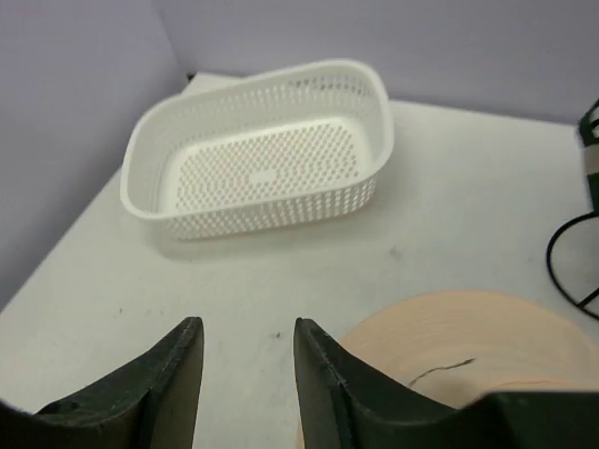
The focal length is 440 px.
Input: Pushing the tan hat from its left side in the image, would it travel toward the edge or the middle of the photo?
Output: The edge
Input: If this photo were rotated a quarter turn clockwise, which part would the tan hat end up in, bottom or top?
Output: Bottom
